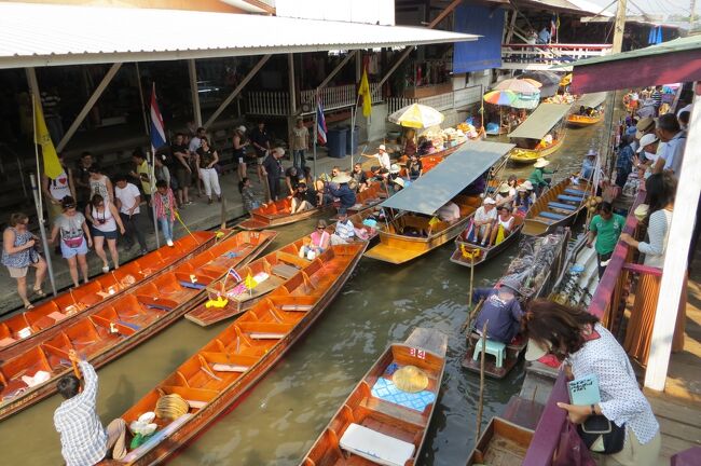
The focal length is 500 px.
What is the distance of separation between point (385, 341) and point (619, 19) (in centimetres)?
1248

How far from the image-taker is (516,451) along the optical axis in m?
5.47

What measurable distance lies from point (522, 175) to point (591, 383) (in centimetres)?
1812

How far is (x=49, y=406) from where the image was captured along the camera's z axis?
729 cm

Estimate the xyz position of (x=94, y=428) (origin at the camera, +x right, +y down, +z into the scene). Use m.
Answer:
(-2.83, 2.16, 5.48)

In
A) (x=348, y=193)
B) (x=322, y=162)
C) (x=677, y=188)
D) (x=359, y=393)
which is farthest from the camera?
(x=322, y=162)

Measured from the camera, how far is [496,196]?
1304cm

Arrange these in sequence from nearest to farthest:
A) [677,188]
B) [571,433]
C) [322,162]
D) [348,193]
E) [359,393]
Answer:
[571,433] < [677,188] < [359,393] < [348,193] < [322,162]

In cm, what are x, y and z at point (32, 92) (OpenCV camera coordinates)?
(-587, -260, 916)

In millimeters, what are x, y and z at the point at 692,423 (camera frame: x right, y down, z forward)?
(2644, 1470, 3826)

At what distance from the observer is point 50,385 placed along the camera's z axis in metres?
7.23

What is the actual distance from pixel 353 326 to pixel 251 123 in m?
12.0

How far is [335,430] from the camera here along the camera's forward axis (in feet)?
20.1

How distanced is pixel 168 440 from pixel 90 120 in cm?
1255

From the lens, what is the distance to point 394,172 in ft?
53.5

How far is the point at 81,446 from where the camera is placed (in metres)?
5.39

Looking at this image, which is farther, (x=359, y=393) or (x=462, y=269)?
(x=462, y=269)

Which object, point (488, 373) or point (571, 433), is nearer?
point (571, 433)

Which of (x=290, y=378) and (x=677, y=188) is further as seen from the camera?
(x=290, y=378)

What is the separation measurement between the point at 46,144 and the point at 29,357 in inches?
149

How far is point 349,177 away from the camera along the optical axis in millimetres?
14766

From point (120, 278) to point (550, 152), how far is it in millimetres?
18488

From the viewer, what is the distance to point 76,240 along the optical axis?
936cm
